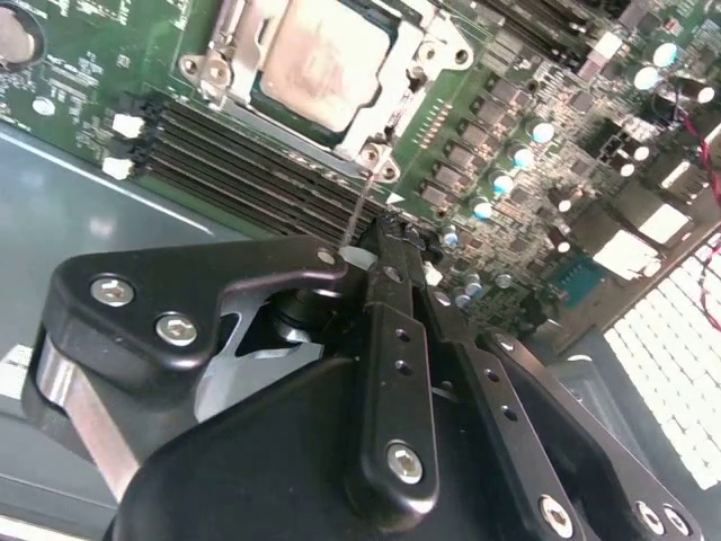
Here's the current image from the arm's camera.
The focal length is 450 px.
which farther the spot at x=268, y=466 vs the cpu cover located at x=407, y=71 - the cpu cover located at x=407, y=71
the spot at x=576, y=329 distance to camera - 216 mm
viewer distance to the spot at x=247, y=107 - 186 mm
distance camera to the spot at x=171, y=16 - 172 mm
